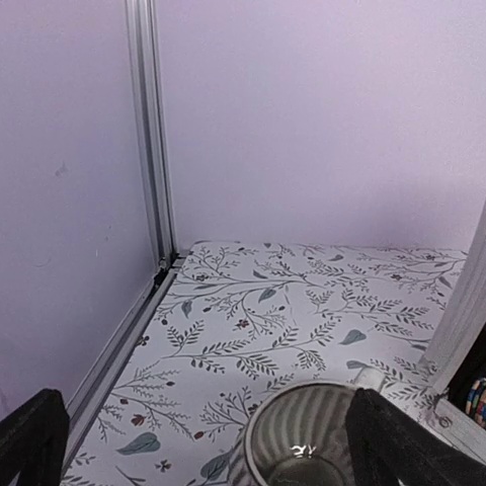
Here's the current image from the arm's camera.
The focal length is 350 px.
| fingertips → the grey ribbed mug at x=292, y=444 | 14.0 cm |
